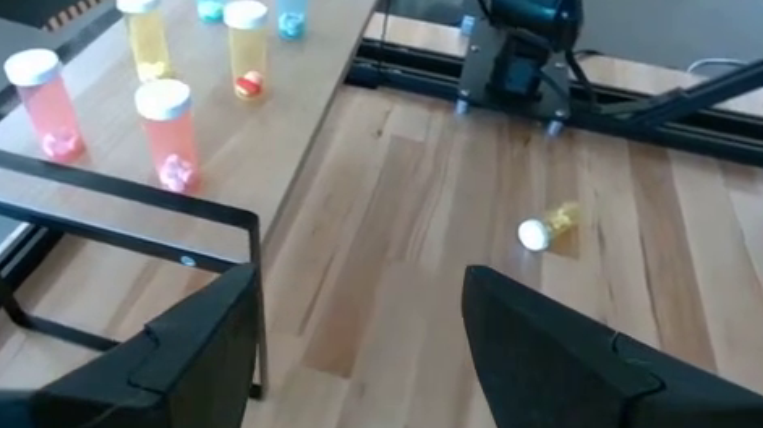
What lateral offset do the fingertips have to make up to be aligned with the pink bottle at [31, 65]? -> Left 0.17 m.
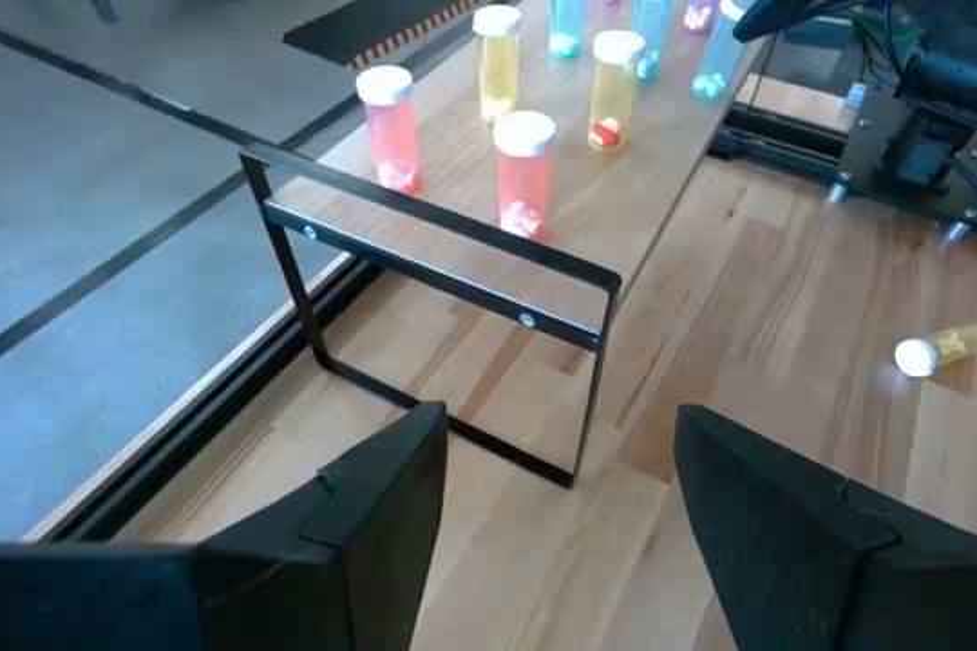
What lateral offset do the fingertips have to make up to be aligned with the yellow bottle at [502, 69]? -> Left 0.02 m.
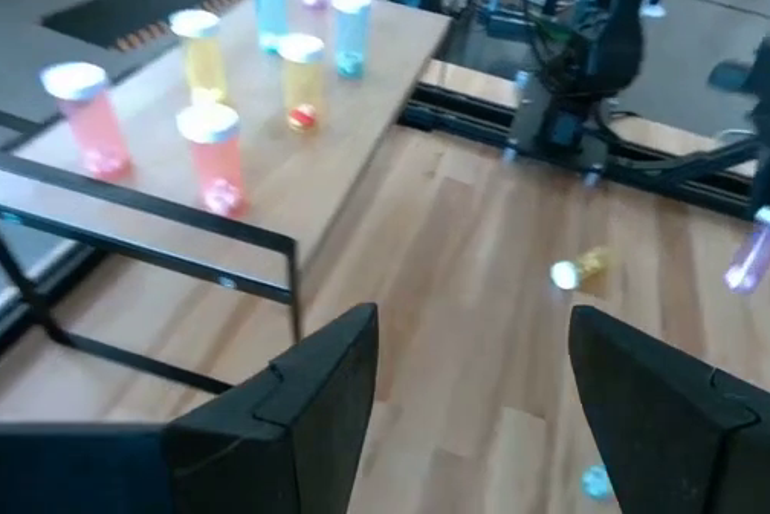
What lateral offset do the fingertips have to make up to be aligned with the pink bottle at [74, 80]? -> Left 0.20 m.
